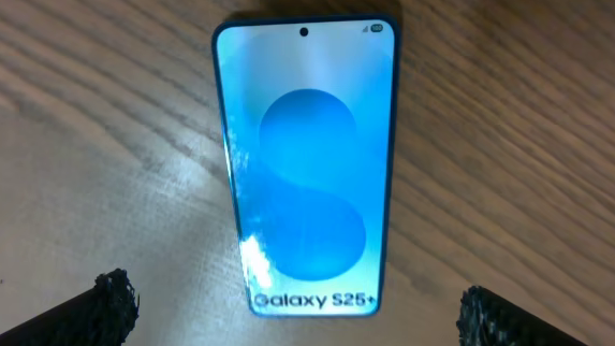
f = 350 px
### Which is further into the scene, the surface at (564, 305) or the surface at (85, 73)?
The surface at (564, 305)

### Let me know the depth of the surface at (243, 91). (in m)
Around 0.149 metres

### How far is the surface at (100, 6) from where the picture was taken in m?
Around 0.143 metres

### Estimate how far the surface at (564, 305) lies from the surface at (66, 254) in the physical scene. (in m)
Around 0.298 metres

### Identify whichever of the surface at (598, 234) and the surface at (215, 123) lies farther from the camera.
The surface at (598, 234)

